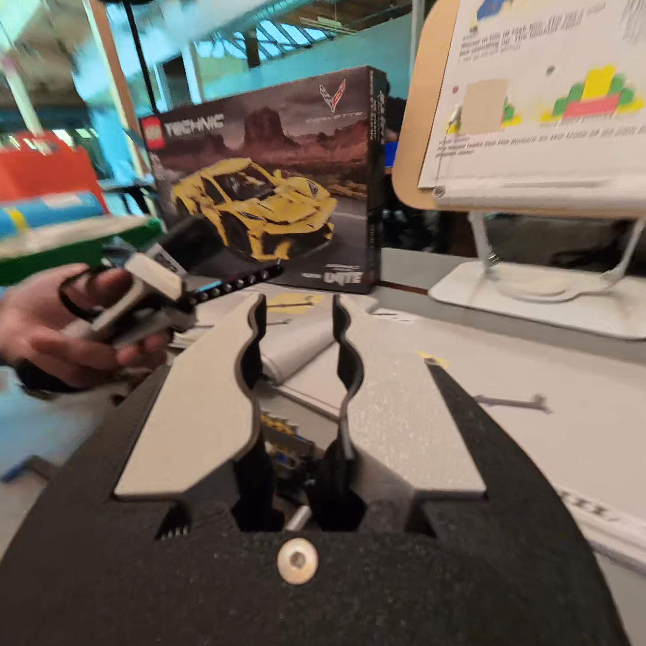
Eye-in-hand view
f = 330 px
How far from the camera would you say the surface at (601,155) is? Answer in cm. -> ~30.5 cm.
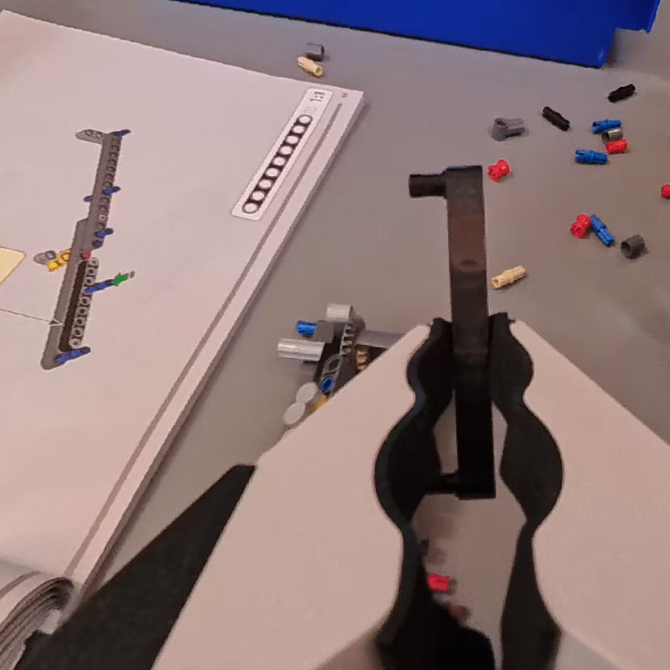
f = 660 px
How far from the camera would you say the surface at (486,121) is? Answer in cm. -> ~34.2 cm.
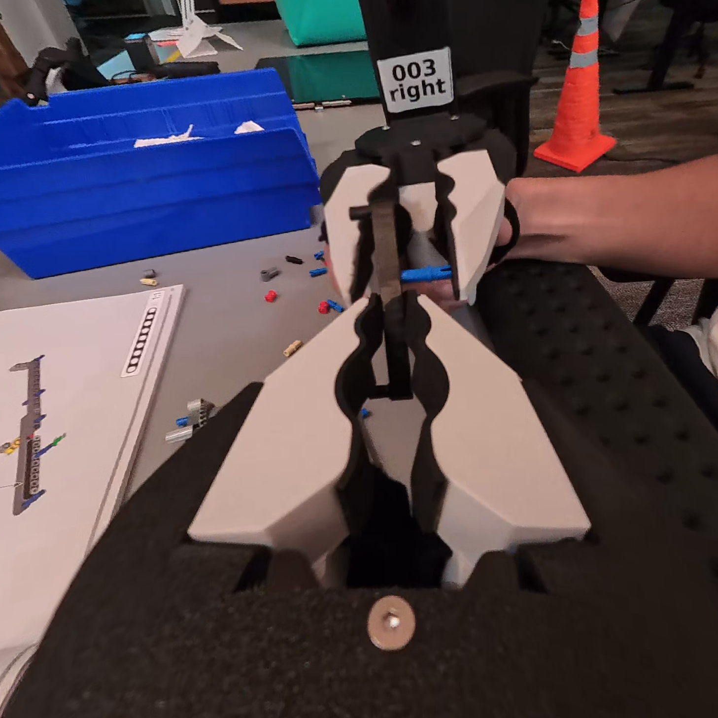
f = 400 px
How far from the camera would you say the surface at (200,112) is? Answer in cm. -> ~48.9 cm.
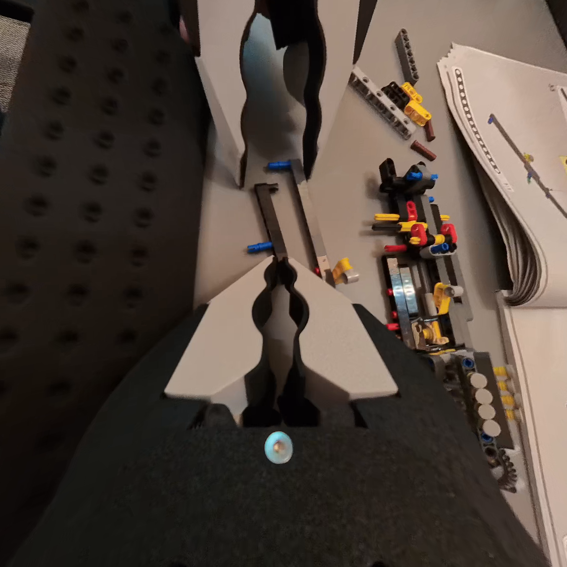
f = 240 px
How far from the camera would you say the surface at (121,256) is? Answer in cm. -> ~12.2 cm.
